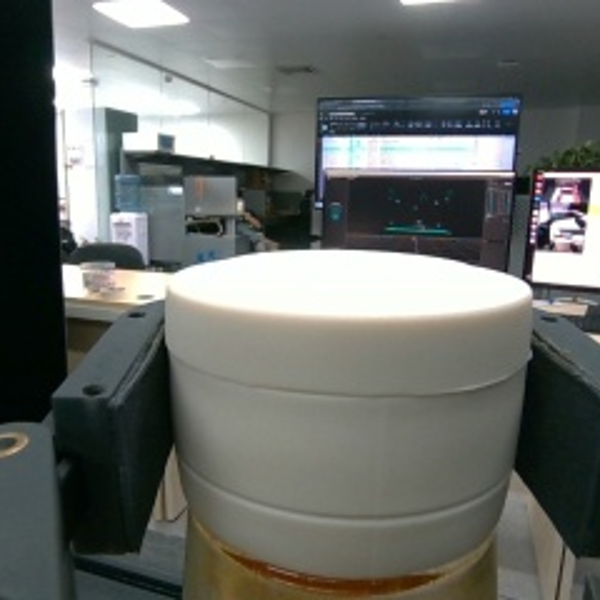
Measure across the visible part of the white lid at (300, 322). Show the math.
Physical size ≈ 5.2 cm
Edges: (166, 322), (531, 322)
Size in pixels = 531 − 166 = 365 px
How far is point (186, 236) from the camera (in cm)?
461.2
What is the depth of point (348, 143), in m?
4.17
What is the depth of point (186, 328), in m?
0.08
